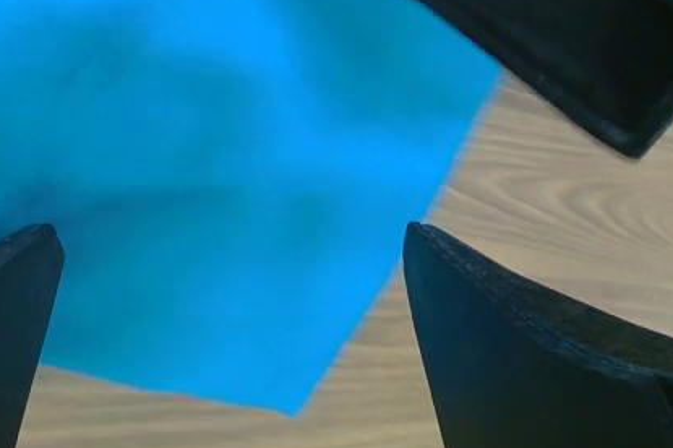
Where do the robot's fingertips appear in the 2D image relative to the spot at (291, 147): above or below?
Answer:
below
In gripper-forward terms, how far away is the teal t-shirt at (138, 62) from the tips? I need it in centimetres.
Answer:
approximately 5.8 centimetres
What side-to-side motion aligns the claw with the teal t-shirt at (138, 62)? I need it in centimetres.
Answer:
left by 2.8 centimetres
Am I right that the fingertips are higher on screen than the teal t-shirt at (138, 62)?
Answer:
no
